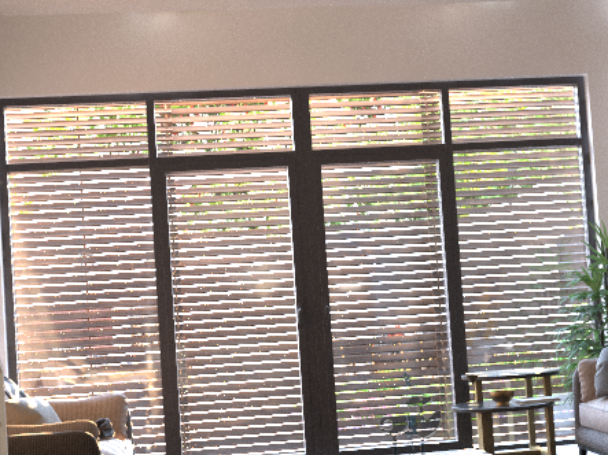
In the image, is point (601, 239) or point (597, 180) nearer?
point (601, 239)

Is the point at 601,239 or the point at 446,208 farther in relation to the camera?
the point at 446,208

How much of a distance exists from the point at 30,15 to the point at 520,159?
391cm

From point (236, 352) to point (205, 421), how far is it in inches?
22.4

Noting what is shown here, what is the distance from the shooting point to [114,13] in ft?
30.4

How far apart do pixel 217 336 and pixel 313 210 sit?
1.21 metres

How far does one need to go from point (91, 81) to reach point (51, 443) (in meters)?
4.11

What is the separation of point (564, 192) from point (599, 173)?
12.6 inches

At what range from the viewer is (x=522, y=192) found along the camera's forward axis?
9.58 metres

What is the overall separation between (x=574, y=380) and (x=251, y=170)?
297 cm

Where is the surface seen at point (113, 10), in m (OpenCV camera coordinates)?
(-1.36, -1.56, 8.84)

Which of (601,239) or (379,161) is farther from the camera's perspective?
(379,161)

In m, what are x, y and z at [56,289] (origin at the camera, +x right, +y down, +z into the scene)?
(-1.84, 0.47, 9.25)

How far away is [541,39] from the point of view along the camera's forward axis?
9508 mm

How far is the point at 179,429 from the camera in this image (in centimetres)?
916

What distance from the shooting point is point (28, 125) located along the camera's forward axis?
9329 mm

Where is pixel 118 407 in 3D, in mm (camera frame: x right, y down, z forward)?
(-1161, 1137, 7729)

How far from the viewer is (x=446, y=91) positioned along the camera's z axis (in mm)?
9522

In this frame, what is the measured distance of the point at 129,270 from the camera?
930 centimetres

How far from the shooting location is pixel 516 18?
9503 mm

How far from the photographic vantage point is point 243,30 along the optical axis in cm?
933
